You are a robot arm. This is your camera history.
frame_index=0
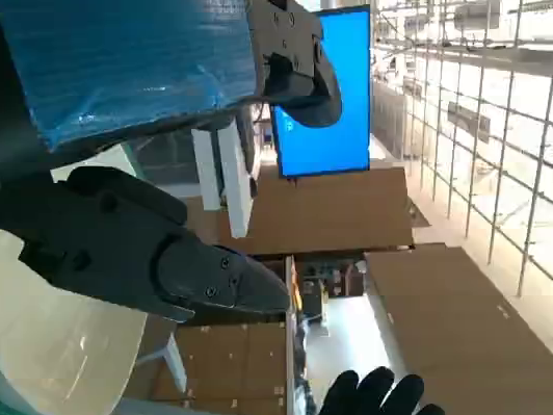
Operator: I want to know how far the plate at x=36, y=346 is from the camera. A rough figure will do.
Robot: 1 foot.
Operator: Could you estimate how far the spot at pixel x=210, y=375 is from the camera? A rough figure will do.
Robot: 7 feet.
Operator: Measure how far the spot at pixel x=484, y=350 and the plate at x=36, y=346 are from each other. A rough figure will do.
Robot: 9 feet.
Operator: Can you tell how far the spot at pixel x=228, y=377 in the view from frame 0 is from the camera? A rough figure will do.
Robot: 7 feet.
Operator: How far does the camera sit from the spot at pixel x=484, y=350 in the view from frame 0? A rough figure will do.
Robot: 8 feet.
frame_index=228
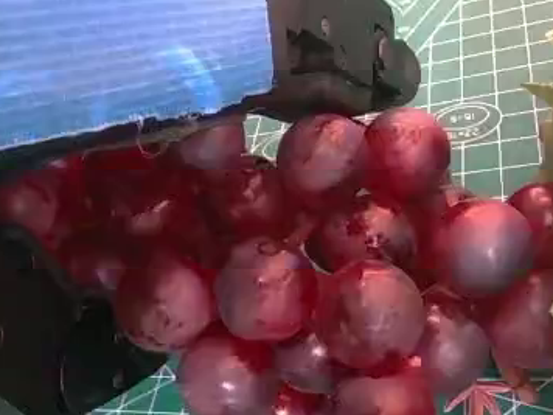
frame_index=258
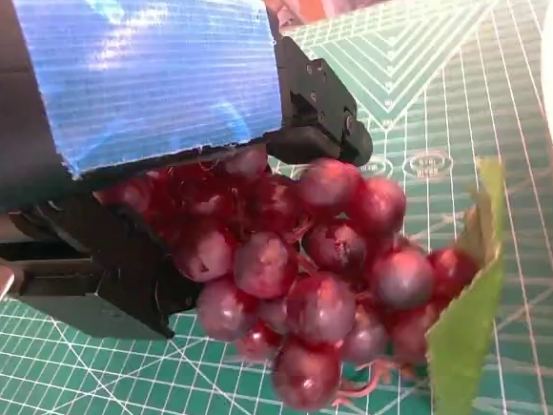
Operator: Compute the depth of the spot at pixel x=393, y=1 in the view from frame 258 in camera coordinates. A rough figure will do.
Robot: 1 foot.
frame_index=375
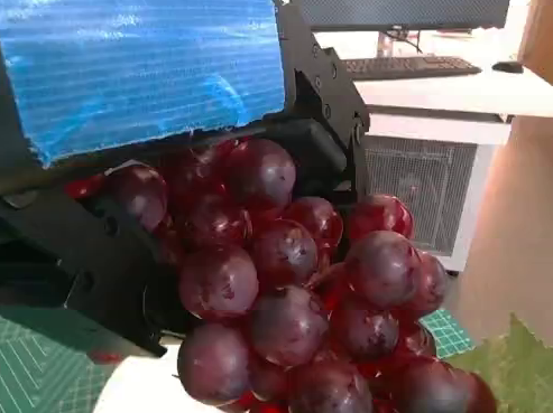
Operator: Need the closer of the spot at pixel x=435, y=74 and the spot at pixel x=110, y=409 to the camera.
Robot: The spot at pixel x=110, y=409.
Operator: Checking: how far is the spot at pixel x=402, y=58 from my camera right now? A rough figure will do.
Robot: 4 feet.
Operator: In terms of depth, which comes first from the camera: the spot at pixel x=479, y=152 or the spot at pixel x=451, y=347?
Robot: The spot at pixel x=451, y=347.
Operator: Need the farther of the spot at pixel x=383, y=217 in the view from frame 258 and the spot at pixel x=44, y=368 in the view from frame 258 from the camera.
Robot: The spot at pixel x=44, y=368 in the view from frame 258.
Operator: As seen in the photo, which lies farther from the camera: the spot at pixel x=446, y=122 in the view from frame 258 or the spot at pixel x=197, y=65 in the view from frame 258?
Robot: The spot at pixel x=446, y=122 in the view from frame 258.
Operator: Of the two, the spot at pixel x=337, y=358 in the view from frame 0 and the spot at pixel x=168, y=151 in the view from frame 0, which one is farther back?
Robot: The spot at pixel x=337, y=358 in the view from frame 0.
